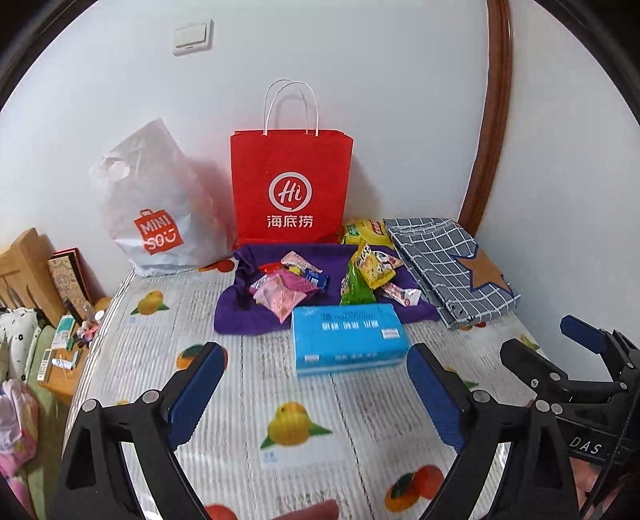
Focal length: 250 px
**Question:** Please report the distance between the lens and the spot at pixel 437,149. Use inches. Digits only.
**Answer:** 21.7

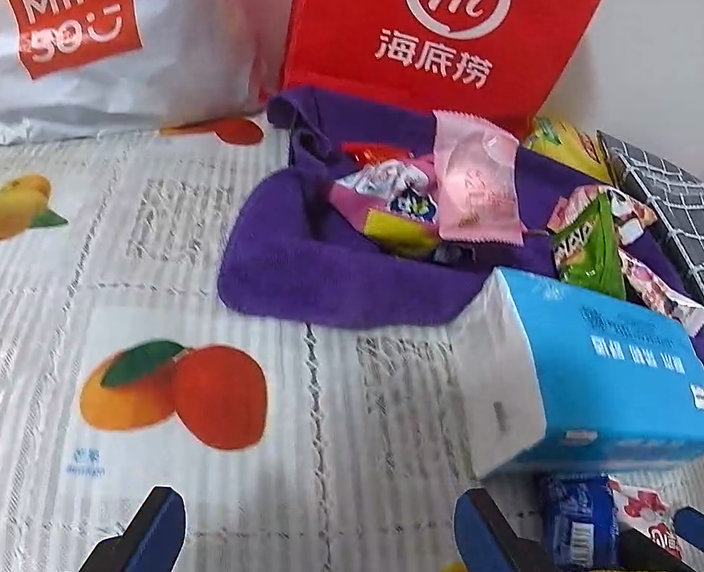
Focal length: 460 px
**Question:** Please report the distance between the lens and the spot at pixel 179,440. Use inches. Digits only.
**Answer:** 6.5

